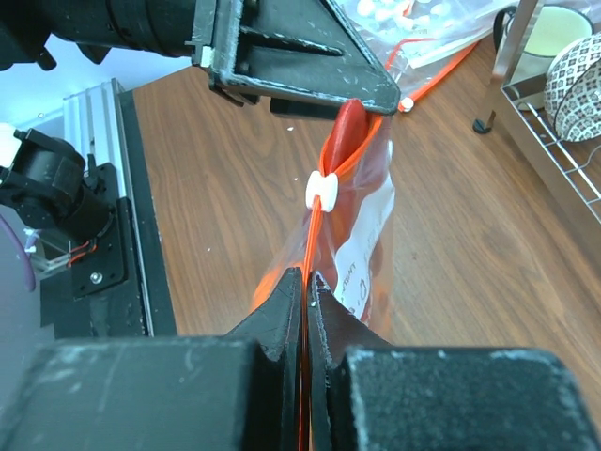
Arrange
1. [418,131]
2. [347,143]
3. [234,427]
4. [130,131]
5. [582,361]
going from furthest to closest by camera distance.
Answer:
1. [130,131]
2. [418,131]
3. [582,361]
4. [347,143]
5. [234,427]

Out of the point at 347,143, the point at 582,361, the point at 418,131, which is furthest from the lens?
the point at 418,131

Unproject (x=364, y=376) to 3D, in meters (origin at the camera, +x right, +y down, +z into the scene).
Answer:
(0.005, 0.012, 0.032)

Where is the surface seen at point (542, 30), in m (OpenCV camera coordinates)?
(0.275, -0.235, 0.428)

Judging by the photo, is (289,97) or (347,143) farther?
(289,97)

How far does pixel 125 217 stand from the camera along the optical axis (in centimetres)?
49.6

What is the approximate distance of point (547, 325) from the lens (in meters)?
0.355

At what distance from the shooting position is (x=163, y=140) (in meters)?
0.562

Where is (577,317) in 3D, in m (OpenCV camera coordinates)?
(0.262, 0.083, 0.354)

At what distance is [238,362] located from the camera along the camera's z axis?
0.108ft

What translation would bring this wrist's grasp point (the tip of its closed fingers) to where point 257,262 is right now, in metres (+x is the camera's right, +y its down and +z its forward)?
(-0.058, 0.019, 0.292)

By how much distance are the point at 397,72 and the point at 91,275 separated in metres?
0.488

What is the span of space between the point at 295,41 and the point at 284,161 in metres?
0.322

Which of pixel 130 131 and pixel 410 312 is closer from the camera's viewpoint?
pixel 410 312

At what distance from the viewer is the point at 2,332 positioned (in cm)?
45.4

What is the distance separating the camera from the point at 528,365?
32 millimetres

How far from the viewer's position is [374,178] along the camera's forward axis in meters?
0.191

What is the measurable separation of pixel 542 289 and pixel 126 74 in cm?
70.3

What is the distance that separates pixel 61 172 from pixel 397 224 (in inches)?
14.81

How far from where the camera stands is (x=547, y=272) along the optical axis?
0.377m

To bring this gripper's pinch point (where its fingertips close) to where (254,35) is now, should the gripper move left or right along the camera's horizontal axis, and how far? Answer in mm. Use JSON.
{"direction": "left", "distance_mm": 25}

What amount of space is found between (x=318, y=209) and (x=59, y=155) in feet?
1.243

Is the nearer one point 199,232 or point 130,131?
point 199,232

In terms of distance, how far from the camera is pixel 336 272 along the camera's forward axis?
16.2cm

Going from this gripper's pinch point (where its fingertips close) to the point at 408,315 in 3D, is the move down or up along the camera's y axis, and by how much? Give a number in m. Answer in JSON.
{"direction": "down", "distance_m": 0.069}

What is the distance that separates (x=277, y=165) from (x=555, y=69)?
32.7cm

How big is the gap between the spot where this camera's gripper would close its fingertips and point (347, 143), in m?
0.060
